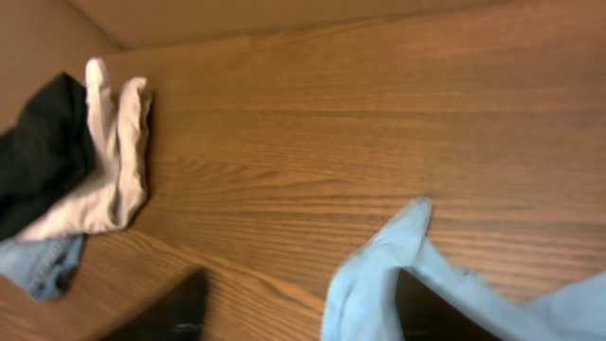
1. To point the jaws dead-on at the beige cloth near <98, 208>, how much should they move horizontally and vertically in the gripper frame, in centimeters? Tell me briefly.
It's 29.2cm left and 16.2cm down.
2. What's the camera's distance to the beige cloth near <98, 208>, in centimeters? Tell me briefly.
The depth is 43.7cm.
